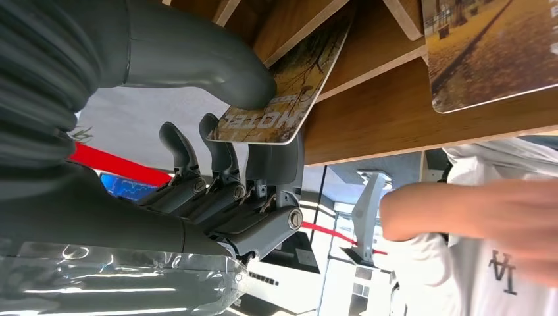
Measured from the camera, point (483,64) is 6.6 centimeters away.
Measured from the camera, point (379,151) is 12.6 centimeters away.
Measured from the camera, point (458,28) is 7.1 centimeters away.
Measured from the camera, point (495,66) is 6.4 centimeters away.
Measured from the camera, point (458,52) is 7.0 centimeters away.
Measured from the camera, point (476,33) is 6.8 centimeters away.
